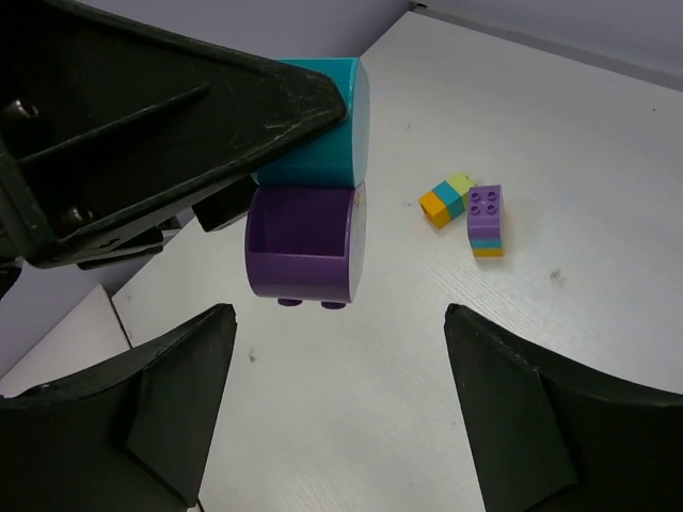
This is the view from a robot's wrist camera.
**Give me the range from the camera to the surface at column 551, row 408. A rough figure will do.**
About 7 cm.

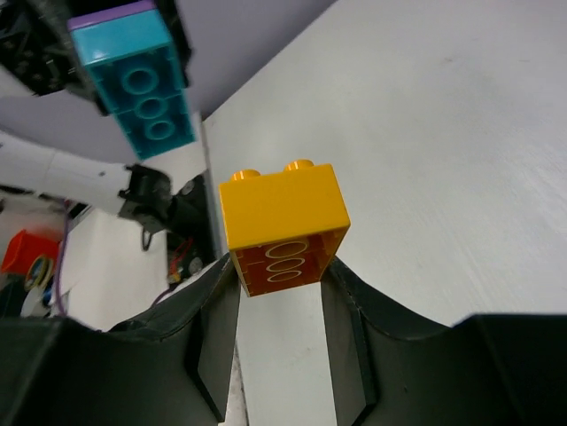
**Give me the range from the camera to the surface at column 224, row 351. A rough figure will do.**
About 10 cm.

